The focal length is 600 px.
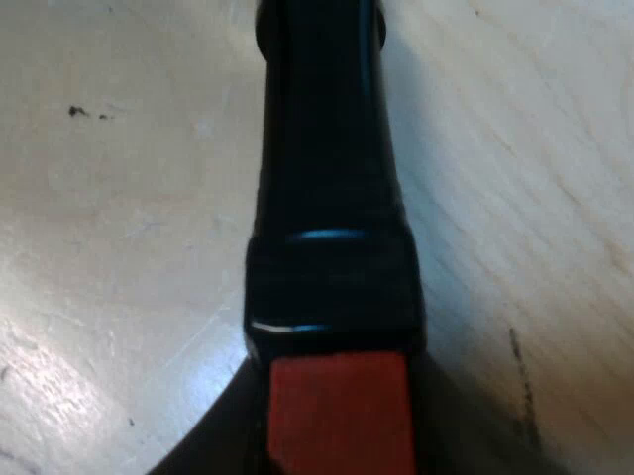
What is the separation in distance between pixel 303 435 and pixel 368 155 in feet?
0.14

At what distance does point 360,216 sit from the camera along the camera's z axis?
9.1 cm

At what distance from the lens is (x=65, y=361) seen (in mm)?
129

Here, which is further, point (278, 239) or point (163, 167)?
point (163, 167)

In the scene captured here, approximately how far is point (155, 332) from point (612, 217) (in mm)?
108

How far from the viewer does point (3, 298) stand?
0.431ft

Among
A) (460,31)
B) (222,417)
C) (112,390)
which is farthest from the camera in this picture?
(460,31)

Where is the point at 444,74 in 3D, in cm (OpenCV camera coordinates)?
(2.9, -4.3, 14.9)

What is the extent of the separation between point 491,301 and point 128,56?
0.10 meters

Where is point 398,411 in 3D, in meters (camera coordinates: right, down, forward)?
(0.010, 0.021, 0.080)

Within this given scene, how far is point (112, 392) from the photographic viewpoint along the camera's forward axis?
0.13 meters

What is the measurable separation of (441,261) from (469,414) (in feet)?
0.20

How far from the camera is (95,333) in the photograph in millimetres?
131

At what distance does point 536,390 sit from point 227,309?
0.07 m

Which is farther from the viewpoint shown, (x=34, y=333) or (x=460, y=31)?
(x=460, y=31)

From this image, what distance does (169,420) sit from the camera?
12.7 cm

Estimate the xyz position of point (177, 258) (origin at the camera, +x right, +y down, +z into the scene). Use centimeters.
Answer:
(-3.3, 0.2, 13.5)

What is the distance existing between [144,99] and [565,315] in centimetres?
10.9

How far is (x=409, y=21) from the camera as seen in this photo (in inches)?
5.99

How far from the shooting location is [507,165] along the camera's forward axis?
14.4 centimetres

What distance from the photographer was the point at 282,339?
3.29 inches

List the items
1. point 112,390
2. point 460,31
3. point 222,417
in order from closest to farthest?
point 222,417
point 112,390
point 460,31
